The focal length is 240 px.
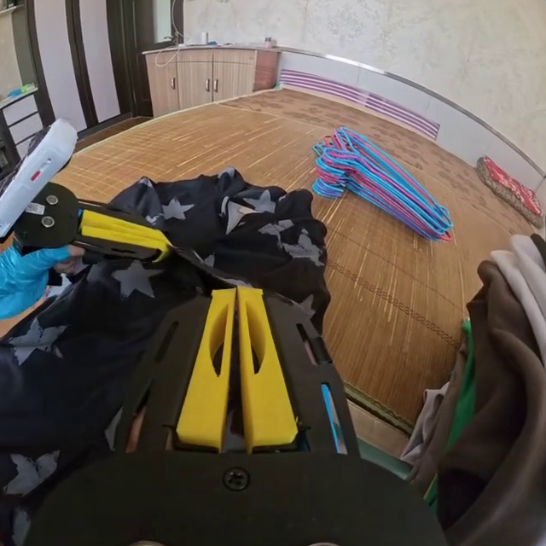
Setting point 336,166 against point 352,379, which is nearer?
point 352,379

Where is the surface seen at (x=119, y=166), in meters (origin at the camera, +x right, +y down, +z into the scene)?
(-0.433, -0.323, 0.571)

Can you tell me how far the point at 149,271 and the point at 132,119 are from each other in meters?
3.517

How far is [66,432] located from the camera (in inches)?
6.17

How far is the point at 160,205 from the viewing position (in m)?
0.422

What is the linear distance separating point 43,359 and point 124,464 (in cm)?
28.2

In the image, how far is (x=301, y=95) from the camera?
1602mm

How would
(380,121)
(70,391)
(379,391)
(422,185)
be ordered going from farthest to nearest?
(380,121) > (422,185) > (379,391) > (70,391)

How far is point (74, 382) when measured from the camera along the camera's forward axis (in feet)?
0.631

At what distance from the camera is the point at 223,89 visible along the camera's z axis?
1.605m

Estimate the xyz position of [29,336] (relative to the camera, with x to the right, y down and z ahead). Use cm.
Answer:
(-31.2, 7.6, 19.5)

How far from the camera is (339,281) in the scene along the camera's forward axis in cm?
40.7

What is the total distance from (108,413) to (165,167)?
1.980ft

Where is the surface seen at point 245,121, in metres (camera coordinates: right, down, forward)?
(-0.102, -0.669, 0.942)

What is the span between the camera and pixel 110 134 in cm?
219.5

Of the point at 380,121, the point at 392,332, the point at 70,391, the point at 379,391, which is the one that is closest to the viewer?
the point at 70,391

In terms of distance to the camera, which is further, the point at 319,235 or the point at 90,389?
the point at 319,235

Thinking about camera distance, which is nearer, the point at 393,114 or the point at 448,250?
the point at 448,250

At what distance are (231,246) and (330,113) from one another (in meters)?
1.436

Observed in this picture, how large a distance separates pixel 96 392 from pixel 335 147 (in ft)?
2.701

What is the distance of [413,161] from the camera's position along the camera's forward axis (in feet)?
3.359

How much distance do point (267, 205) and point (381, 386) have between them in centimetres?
39.6

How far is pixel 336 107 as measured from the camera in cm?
151.7
